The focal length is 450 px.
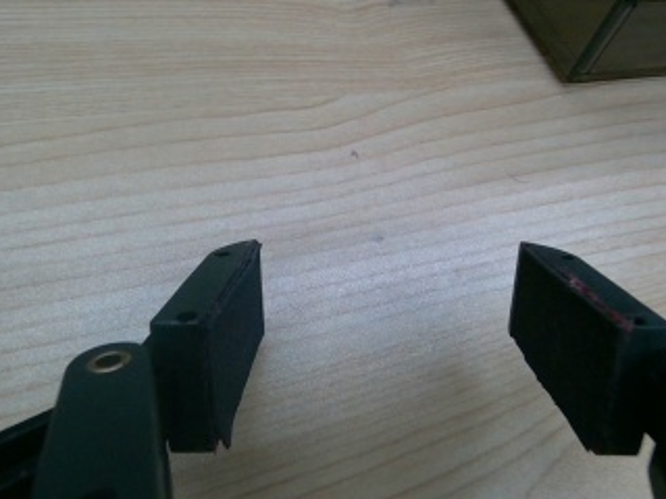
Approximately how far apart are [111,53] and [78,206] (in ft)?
0.307

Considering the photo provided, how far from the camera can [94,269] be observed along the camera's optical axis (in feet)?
0.554

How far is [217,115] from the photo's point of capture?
8.68 inches

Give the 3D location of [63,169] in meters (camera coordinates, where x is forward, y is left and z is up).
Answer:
(0.190, 0.112, 0.033)

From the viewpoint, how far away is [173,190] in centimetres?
19.4

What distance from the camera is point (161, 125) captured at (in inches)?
8.29

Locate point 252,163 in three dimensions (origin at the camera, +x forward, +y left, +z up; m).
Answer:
(0.210, 0.037, 0.040)

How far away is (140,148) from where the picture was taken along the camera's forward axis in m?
0.202

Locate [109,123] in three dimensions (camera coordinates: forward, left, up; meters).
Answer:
(0.206, 0.101, 0.057)

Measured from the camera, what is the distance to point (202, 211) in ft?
0.627

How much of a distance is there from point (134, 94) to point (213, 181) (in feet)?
0.207

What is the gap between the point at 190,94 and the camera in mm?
224

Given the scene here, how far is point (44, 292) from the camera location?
0.162 m

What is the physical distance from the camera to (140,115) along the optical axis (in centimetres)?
21.2
